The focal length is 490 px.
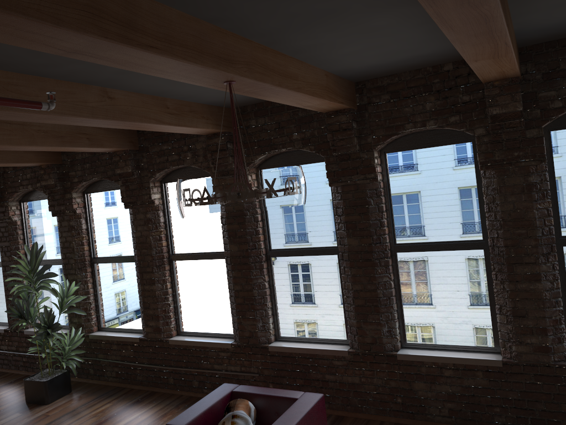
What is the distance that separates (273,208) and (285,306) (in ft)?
10.2

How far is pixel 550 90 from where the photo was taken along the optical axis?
406 centimetres

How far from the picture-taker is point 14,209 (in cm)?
765

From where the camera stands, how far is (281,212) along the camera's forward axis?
5.58 metres

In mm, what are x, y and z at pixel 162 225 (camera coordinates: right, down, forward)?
(-1553, 458, 6295)

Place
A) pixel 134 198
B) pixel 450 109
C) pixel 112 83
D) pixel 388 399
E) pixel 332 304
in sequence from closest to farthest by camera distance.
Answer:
pixel 112 83, pixel 450 109, pixel 388 399, pixel 332 304, pixel 134 198

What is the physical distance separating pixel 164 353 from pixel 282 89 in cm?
424

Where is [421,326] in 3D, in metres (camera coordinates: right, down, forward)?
(1.38, 1.36, 4.88)

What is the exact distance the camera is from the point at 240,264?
5.65 meters

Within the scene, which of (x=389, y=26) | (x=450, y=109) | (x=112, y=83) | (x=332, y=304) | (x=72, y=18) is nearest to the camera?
(x=72, y=18)

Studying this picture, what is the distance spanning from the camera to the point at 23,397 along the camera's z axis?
6.67 meters

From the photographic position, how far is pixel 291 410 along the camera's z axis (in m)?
4.04

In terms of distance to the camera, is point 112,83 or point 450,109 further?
point 450,109

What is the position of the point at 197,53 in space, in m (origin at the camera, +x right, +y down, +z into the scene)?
(-0.46, -0.72, 2.62)

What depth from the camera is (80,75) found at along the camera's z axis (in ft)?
11.5

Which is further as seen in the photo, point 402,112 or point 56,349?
point 56,349

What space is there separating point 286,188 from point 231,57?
2.80ft

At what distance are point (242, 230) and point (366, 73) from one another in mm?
2264

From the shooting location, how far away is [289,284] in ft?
18.2

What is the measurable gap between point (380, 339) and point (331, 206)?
144 cm

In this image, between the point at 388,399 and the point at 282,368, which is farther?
the point at 282,368

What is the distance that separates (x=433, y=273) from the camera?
4.79 m

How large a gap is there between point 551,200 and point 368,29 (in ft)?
7.82
